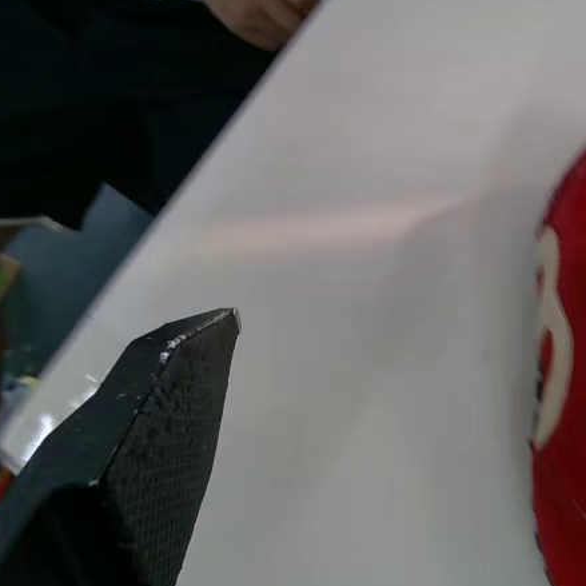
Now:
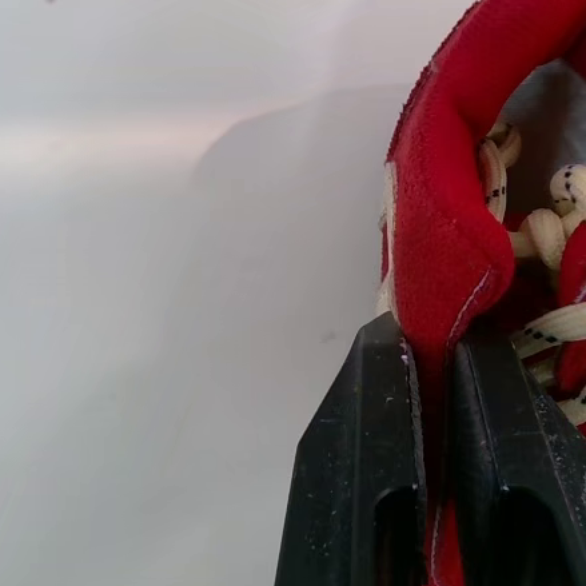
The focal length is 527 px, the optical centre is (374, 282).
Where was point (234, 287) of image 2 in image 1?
[412, 310]
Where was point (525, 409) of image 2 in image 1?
on the gripper
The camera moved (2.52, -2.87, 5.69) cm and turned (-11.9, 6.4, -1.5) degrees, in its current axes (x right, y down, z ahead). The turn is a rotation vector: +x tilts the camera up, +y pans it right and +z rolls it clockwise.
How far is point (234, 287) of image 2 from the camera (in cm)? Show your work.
In image 1: (412, 310)
Lens distortion: small
With the camera's turn undone = (412, 310) rotated by (11.9, -6.4, 1.5) degrees = (354, 200)
Disparity in x = 354 - 234 = 120 px
Pixels from centre = 354 - 374 = -20 px
Depth = (focal length * move right - pixels from centre * move ahead) / disparity = (527 * 2.52 - (-20) * 5.69) / 120 = (1328.04 - (-113.8)) / 120 = 1441.84 / 120 = 12.0 cm
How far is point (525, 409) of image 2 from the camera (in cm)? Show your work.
In image 1: it moves with the camera, so can't triangulate
Depth by eye ≈ 6.7 cm
